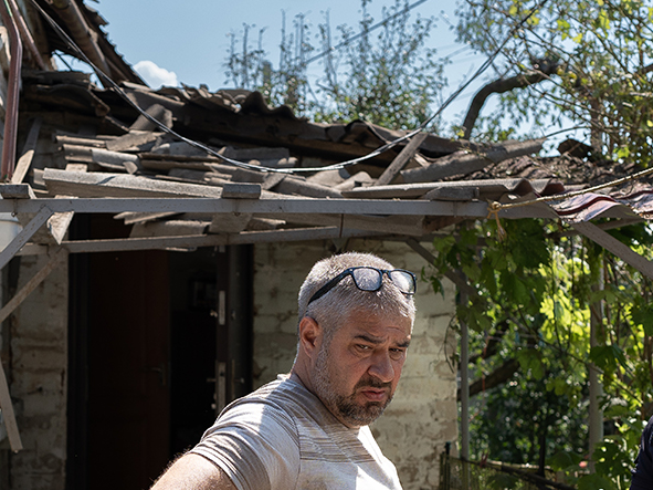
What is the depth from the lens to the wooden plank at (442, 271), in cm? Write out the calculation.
Edges: (406, 238), (476, 296)
Actual span across the line of sight ≈ 42.2 cm
Span in the image = √((476 − 406)² + (296 − 238)²) = 91 px
Focal length ≈ 1160 px
Distance = focal length × actual span ÷ span in the image = 1160 × 42.2 ÷ 91 = 537.9 cm
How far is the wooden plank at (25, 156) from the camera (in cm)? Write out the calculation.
Edges: (41, 119), (15, 183)
Actual span across the line of sight ≈ 28.3 cm
Span in the image = √((41 − 15)² + (183 − 119)²) = 69 px
Distance = focal length × actual span ÷ span in the image = 1160 × 28.3 ÷ 69 = 475.8 cm
